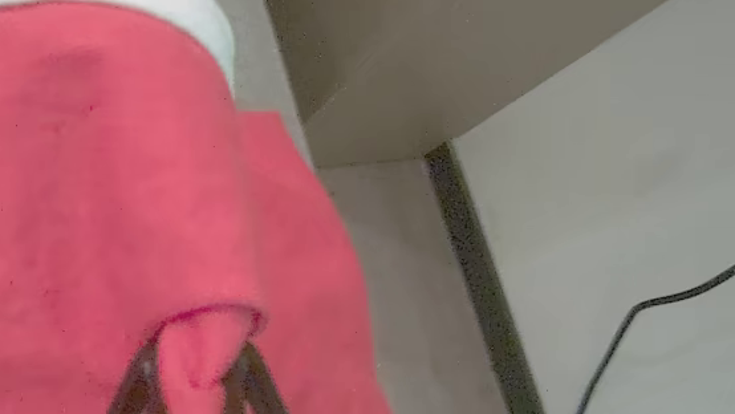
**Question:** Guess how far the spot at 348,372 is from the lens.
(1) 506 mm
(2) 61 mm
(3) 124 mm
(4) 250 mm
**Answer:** 4

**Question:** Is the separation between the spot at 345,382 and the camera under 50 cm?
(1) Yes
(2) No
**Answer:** 1

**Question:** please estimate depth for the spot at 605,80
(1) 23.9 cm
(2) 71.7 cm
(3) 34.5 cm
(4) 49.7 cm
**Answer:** 2

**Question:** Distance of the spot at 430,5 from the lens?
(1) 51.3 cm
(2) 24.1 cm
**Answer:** 1

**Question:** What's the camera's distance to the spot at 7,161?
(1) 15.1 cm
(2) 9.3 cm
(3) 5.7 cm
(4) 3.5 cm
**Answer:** 1

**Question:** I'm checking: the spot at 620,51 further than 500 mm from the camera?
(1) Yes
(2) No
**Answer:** 1

